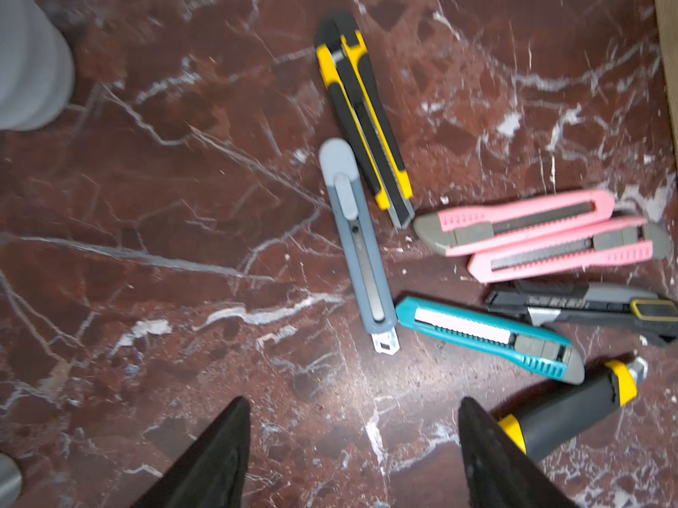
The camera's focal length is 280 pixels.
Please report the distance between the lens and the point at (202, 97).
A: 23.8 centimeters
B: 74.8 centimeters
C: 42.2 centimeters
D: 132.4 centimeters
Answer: A
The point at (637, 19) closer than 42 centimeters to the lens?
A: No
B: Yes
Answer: B
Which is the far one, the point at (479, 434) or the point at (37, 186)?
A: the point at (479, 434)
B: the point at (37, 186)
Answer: B
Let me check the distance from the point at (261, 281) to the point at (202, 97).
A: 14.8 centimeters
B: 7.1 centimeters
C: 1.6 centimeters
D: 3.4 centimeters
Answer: A
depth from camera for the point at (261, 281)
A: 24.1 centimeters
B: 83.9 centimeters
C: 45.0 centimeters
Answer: A
